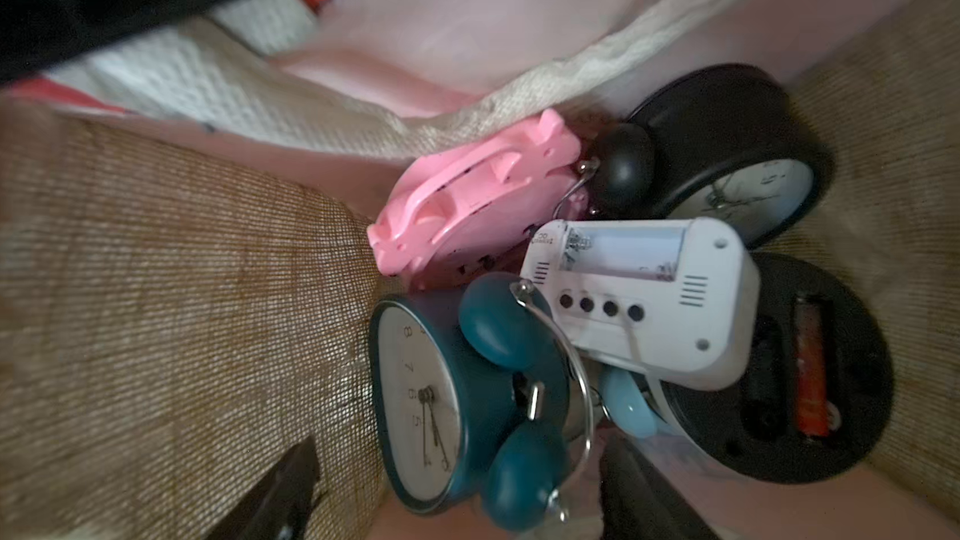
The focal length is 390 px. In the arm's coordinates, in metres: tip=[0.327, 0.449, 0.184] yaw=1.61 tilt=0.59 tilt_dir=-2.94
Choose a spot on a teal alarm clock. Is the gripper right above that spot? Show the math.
Teal alarm clock: at (469, 365)
Where the gripper would land: (463, 420)
Offset right in the picture ≈ 0.002 m
Offset up in the picture ≈ 0.017 m
Picture right, in the arm's axes = (cos(yaw), sin(yaw)) = (cos(1.61), sin(1.61)) = (-0.039, 0.999)
Picture up, in the arm's axes = (-sin(yaw), cos(yaw)) = (-0.999, -0.039)
Move = offset right × picture right + offset up × picture up = 0.002 × (-0.039, 0.999) + 0.017 × (-0.999, -0.039) = (-0.017, 0.001) m
Goal = tip + move = (0.327, 0.449) + (-0.017, 0.001) = (0.310, 0.450) m
Distance to move = √((-0.017)² + 0.001²) = 0.017 m
Lined up (within 0.02 m)? 0.017 < 0.02, so yes
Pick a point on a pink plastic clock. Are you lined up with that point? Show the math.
Pink plastic clock: at (472, 196)
Where the gripper would land: (463, 420)
Offset right in the picture ≈ 0.002 m
Offset up in the picture ≈ 0.078 m
Picture right, in the arm's axes = (cos(yaw), sin(yaw)) = (cos(1.61), sin(1.61)) = (-0.039, 0.999)
Picture up, in the arm's axes = (-sin(yaw), cos(yaw)) = (-0.999, -0.039)
Move = offset right × picture right + offset up × picture up = 0.002 × (-0.039, 0.999) + 0.078 × (-0.999, -0.039) = (-0.078, -0.001) m
Goal = tip + move = (0.327, 0.449) + (-0.078, -0.001) = (0.249, 0.448) m
Distance to move = √((-0.078)² + (-0.001)²) = 0.078 m
Lined up (within 0.02 m)? 0.078 ≥ 0.02, so no
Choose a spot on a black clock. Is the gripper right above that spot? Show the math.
Black clock: at (743, 168)
Where the gripper would land: (463, 420)
Offset right in the picture ≈ 0.111 m
Offset up in the picture ≈ 0.088 m
Picture right, in the arm's axes = (cos(yaw), sin(yaw)) = (cos(1.61), sin(1.61)) = (-0.039, 0.999)
Picture up, in the arm's axes = (-sin(yaw), cos(yaw)) = (-0.999, -0.039)
Move = offset right × picture right + offset up × picture up = 0.111 × (-0.039, 0.999) + 0.088 × (-0.999, -0.039) = (-0.092, 0.107) m
Goal = tip + move = (0.327, 0.449) + (-0.092, 0.107) = (0.235, 0.556) m
Distance to move = √((-0.092)² + 0.107²) = 0.141 m
Lined up (within 0.02 m)? 0.141 ≥ 0.02, so no
